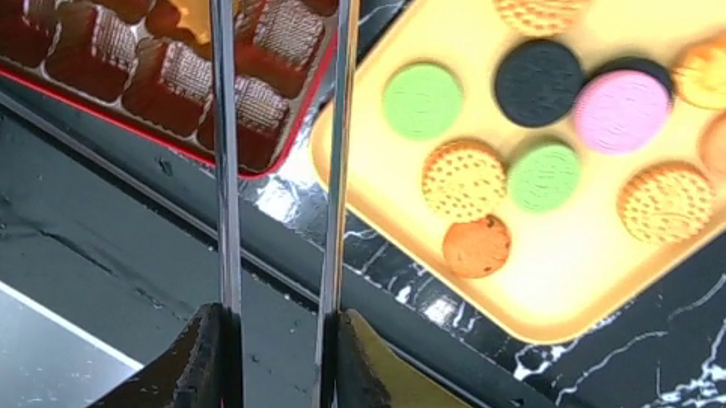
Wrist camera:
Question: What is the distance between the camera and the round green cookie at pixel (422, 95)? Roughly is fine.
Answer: 32 cm

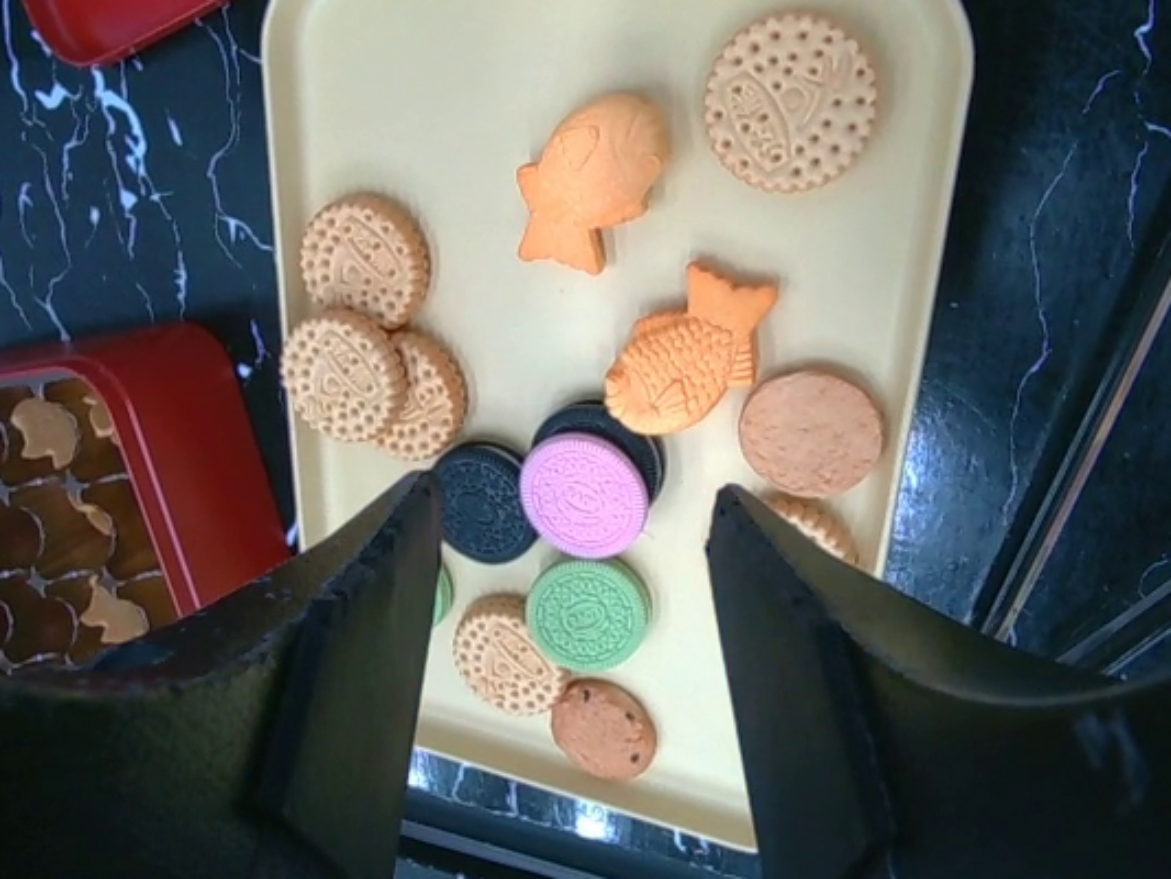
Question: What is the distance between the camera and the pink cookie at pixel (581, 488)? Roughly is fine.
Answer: 29 cm

